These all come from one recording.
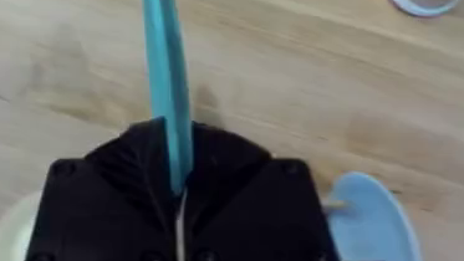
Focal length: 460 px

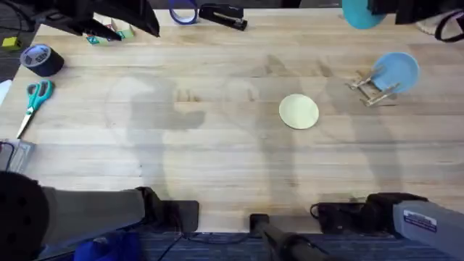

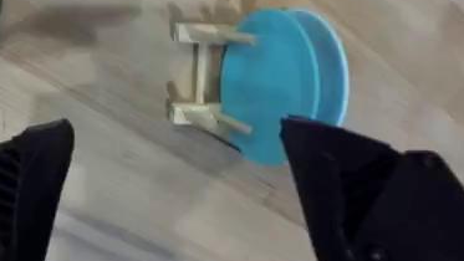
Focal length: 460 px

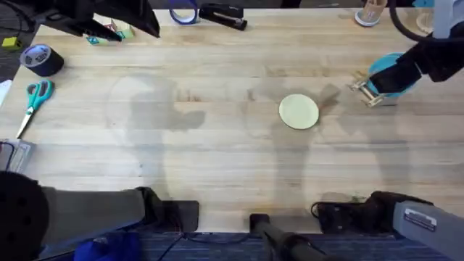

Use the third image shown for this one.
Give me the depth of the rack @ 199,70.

~37.7 cm

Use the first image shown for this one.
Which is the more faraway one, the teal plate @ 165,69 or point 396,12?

point 396,12

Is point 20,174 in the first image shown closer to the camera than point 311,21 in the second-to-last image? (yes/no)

no

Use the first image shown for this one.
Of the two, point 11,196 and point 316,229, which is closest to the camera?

point 316,229

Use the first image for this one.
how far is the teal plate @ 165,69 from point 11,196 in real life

~33.1 cm

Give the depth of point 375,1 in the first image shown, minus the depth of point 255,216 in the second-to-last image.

7.4 cm

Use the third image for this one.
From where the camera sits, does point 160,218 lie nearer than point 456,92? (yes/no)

yes

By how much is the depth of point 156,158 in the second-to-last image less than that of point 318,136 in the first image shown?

9.1 cm

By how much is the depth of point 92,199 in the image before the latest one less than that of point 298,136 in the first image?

10.2 cm

